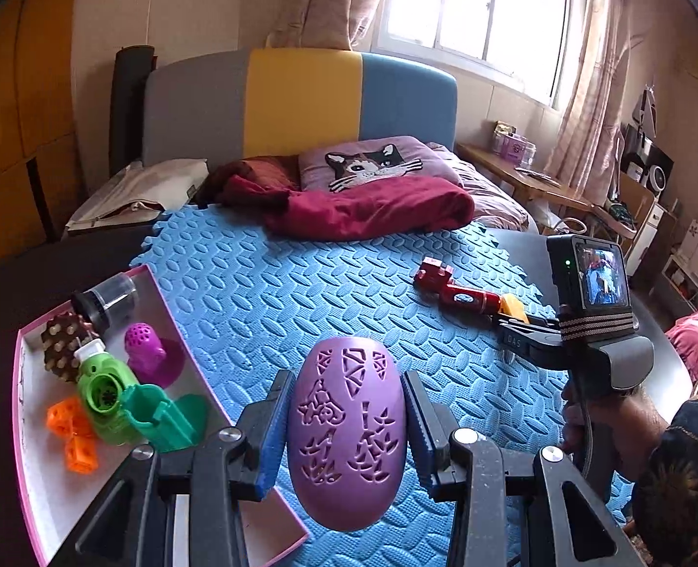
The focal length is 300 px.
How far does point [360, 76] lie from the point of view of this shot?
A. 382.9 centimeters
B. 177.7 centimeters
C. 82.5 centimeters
C
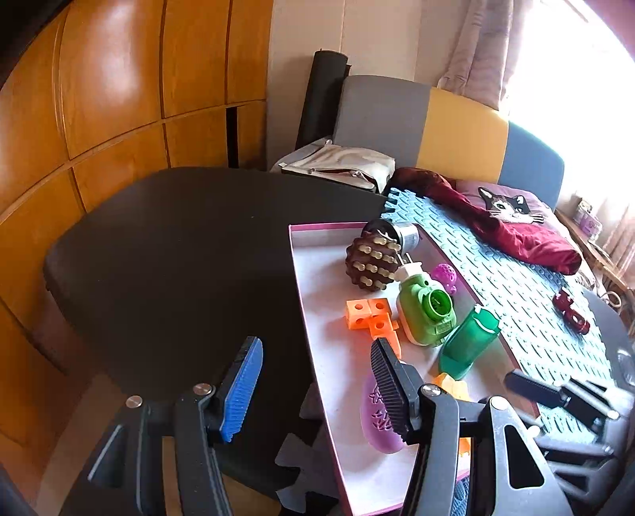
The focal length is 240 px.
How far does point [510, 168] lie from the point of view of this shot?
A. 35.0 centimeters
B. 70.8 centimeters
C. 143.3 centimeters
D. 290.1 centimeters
B
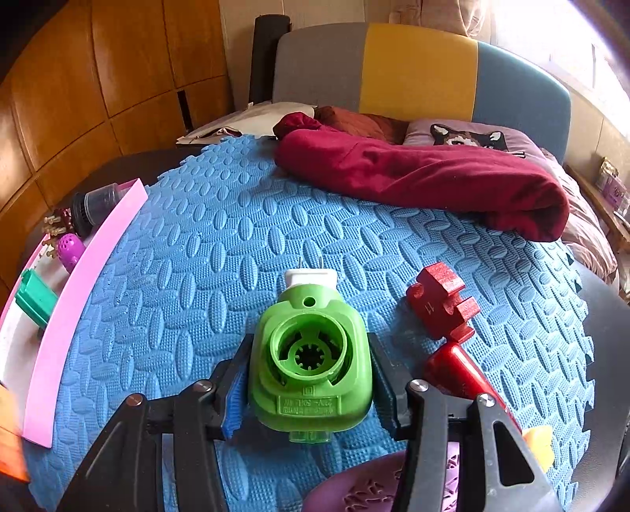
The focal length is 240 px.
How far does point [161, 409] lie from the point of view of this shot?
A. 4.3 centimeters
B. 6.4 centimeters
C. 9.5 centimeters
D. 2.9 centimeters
B
